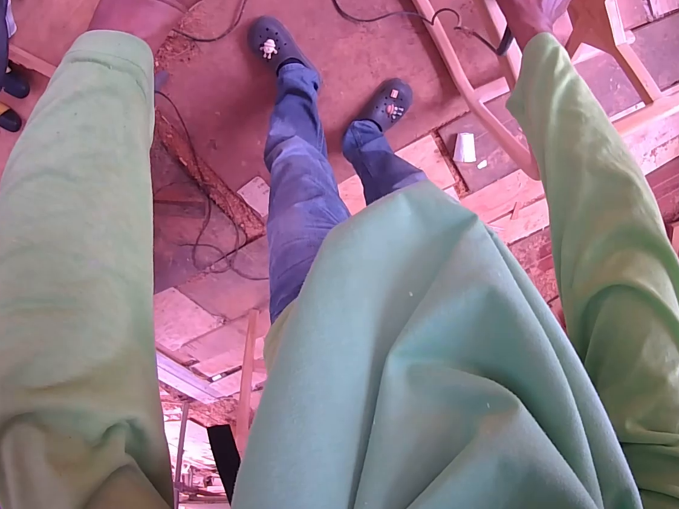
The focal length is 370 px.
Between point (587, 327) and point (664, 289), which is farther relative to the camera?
point (587, 327)

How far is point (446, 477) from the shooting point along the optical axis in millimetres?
129

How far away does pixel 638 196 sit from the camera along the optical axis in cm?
20.4

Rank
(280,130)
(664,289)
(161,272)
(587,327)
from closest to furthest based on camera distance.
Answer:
(664,289) → (587,327) → (280,130) → (161,272)

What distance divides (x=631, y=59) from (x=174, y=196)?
5.091ft

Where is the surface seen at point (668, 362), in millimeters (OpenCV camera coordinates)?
(200, 68, 153)

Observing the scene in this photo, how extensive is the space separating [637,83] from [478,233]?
33.73 inches

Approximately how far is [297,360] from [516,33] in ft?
1.202

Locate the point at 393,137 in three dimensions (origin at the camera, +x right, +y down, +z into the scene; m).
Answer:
(0.178, -0.397, 1.205)

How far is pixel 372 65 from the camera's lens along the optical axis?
1.044 meters

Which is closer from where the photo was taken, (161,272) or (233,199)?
(233,199)

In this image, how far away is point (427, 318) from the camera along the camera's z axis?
183 mm

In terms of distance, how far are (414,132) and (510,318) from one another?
1140 mm

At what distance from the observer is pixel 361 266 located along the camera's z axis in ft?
0.698

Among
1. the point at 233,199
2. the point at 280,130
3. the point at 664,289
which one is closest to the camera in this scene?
the point at 664,289

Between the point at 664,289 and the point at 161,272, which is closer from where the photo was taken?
the point at 664,289

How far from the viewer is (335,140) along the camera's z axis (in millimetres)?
1203

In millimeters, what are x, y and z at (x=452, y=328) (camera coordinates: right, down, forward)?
(56, 37, 178)

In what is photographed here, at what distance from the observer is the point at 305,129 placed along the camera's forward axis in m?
0.833

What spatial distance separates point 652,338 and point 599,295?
52 mm

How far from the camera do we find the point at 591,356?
209mm

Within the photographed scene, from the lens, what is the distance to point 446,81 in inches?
42.91

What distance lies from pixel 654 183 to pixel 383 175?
5.377ft
